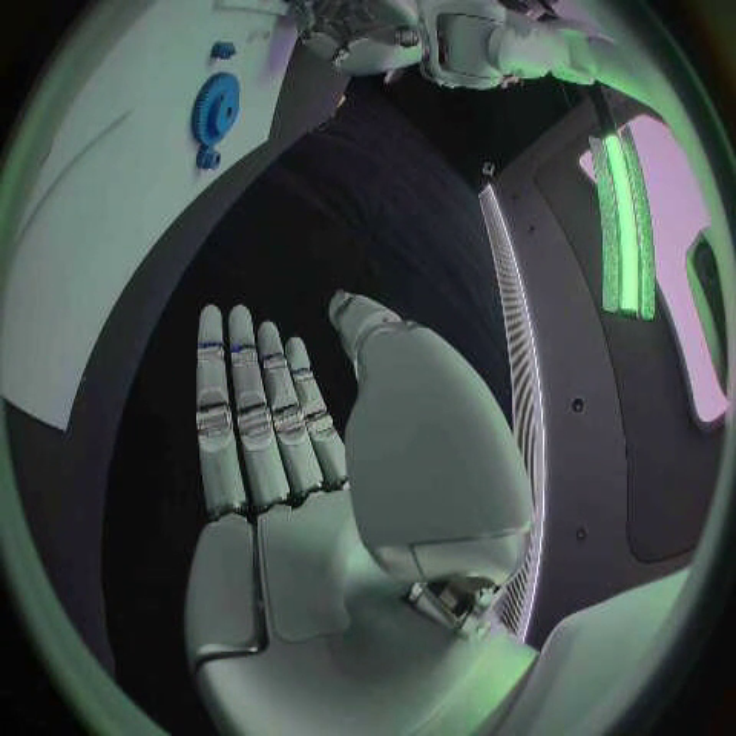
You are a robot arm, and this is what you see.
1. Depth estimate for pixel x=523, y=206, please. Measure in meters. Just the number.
1.62
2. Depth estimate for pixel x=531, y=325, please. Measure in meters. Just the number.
1.54
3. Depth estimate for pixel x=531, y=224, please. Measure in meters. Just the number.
1.54
